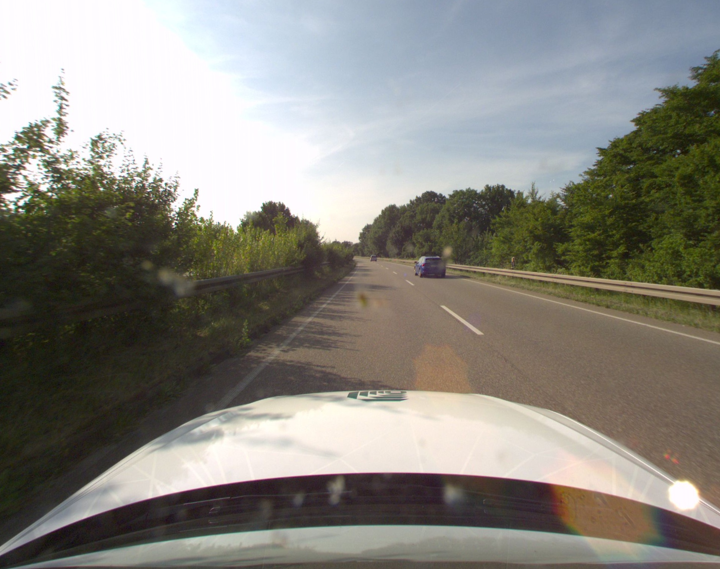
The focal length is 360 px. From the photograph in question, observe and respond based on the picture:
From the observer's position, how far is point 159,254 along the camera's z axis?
5.20 meters

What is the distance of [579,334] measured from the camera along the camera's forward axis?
22.1ft

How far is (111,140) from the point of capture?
4.22 meters

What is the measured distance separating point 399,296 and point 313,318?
5142 mm

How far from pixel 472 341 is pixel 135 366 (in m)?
4.95

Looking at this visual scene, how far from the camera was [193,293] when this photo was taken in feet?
23.7

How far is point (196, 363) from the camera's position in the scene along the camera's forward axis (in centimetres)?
494

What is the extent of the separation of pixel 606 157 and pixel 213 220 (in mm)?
21879

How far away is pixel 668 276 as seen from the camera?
35.6 ft

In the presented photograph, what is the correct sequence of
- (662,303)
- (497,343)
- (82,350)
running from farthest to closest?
1. (662,303)
2. (497,343)
3. (82,350)

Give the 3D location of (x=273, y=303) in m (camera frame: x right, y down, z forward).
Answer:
(-2.41, 0.48, 10.26)

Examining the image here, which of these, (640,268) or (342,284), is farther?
(342,284)

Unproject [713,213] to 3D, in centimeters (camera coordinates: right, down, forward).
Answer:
(1093, -218, 1064)

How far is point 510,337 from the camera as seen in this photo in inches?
259

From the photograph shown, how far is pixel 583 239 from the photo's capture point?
49.7ft

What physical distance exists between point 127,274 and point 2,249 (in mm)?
1058

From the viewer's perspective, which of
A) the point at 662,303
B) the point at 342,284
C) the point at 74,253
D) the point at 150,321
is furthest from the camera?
the point at 342,284

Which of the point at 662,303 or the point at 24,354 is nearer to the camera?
the point at 24,354

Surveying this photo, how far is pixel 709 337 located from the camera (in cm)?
614

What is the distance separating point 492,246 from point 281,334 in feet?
119

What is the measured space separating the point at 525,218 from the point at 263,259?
17127mm

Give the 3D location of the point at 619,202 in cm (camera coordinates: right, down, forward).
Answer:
(1095, -341, 1465)

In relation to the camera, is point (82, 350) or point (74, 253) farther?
point (82, 350)
